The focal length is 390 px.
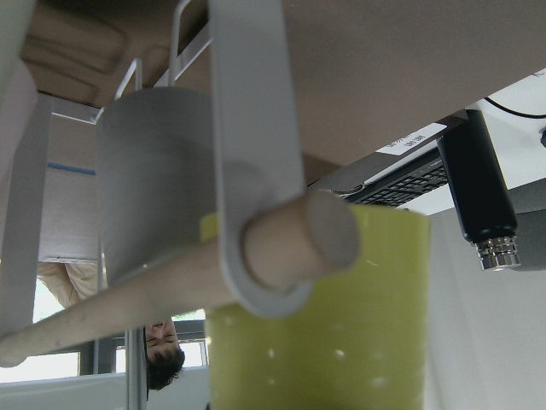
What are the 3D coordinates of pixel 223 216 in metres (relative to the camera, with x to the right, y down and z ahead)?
(-0.008, 0.002, 0.064)

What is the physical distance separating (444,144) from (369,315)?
540 millimetres

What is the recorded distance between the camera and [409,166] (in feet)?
2.404

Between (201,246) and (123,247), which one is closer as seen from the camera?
(201,246)

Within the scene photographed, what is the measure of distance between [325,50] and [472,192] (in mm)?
370

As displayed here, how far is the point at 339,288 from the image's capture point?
0.106 meters

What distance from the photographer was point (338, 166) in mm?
456

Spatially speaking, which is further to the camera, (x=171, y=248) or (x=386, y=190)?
(x=386, y=190)

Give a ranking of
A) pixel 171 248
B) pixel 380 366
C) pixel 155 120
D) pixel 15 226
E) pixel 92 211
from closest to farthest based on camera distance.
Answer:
pixel 380 366, pixel 171 248, pixel 155 120, pixel 15 226, pixel 92 211

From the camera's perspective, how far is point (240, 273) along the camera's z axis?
0.062m

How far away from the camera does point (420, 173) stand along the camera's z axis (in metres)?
0.741

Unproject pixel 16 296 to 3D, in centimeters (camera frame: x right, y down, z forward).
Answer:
(-14.7, 5.3, 22.5)

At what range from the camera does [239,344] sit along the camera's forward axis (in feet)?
0.370

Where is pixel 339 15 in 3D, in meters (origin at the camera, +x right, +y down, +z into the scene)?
(0.040, -0.115, 0.241)

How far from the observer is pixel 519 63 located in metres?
0.307

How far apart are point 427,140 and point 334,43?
283 millimetres

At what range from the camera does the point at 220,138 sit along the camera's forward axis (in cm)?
6.9

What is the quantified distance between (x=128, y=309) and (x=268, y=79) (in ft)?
0.208

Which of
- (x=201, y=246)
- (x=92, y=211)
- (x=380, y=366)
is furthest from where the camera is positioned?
(x=92, y=211)

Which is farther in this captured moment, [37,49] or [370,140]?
[370,140]

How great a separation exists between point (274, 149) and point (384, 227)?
0.165 ft

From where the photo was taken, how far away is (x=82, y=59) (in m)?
0.251

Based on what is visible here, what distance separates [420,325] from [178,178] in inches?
3.96
